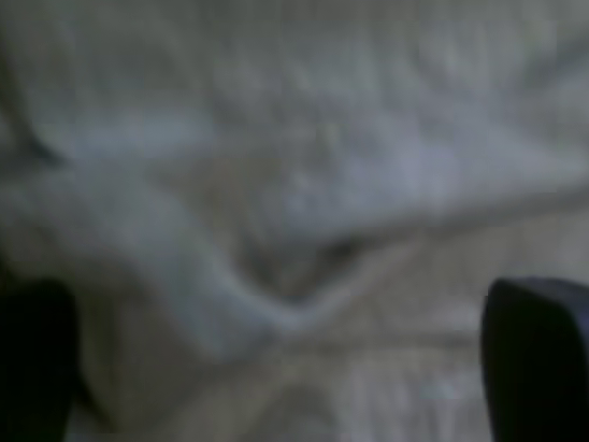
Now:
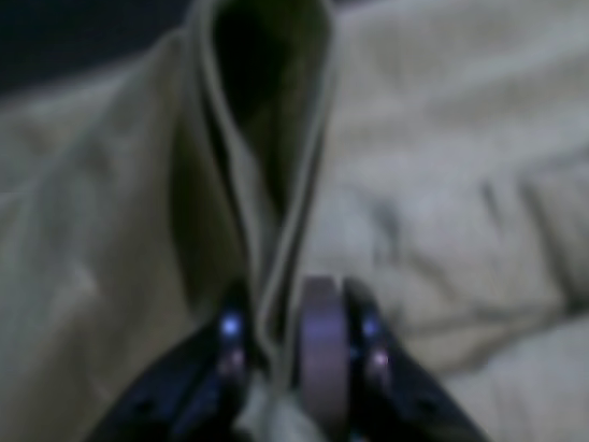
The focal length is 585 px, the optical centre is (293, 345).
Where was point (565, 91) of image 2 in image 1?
out of view
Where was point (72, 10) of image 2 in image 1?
out of view
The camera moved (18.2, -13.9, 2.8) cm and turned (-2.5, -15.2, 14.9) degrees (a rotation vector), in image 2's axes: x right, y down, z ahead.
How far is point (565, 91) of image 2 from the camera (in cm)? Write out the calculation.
Same point in image 1: out of view, so can't triangulate
Depth by eye: about 15.6 cm
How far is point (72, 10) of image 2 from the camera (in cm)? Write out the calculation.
Same point in image 1: out of view, so can't triangulate
Depth by eye: about 14.7 cm
